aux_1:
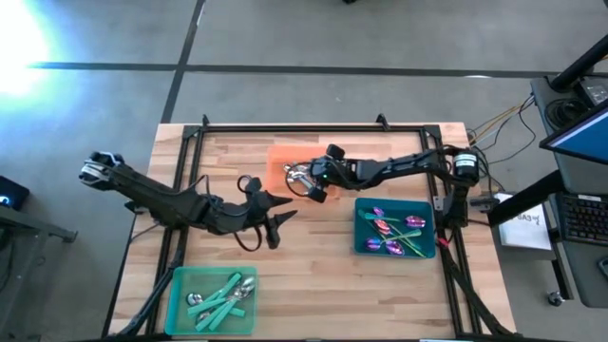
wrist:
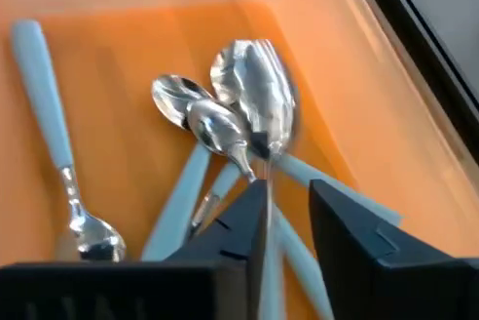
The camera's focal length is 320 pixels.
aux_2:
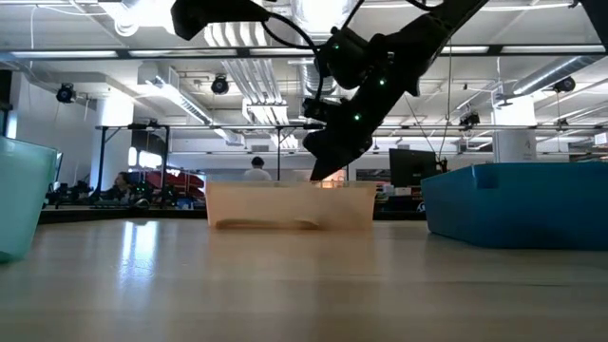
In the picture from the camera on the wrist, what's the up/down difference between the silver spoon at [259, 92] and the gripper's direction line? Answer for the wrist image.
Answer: up: 2.3 cm
